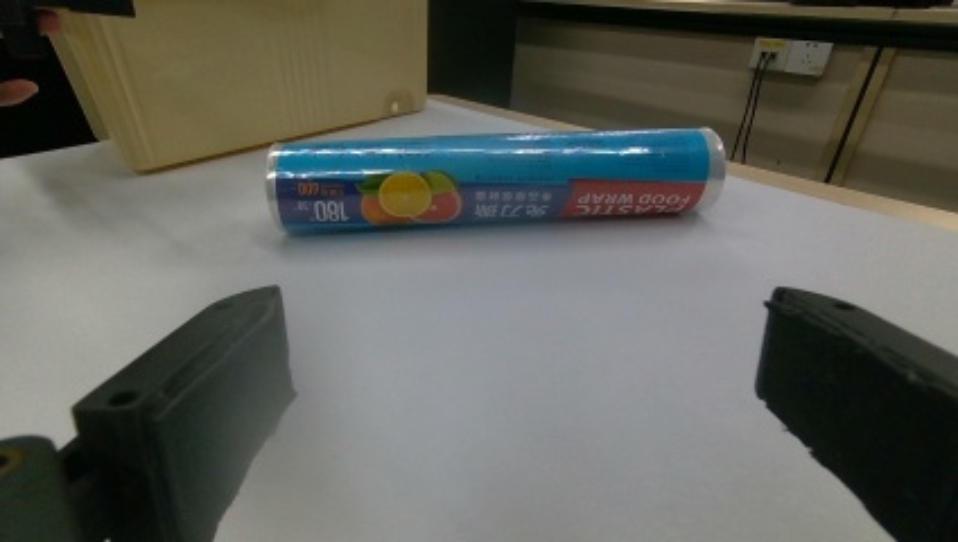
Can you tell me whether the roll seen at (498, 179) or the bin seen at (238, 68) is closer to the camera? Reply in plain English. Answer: Of the roll seen at (498, 179) and the bin seen at (238, 68), the camera is closer to the roll.
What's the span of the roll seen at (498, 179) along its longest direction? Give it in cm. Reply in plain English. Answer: Tip to tip, the roll seen at (498, 179) measures about 30.1 centimetres.
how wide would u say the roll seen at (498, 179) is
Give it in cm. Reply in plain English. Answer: To grasp the roll seen at (498, 179), the gripper must open about 5.9 centimetres.
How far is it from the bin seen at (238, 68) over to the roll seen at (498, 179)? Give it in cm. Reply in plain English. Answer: The bin seen at (238, 68) and the roll seen at (498, 179) sit about 27.8 centimetres from each other.
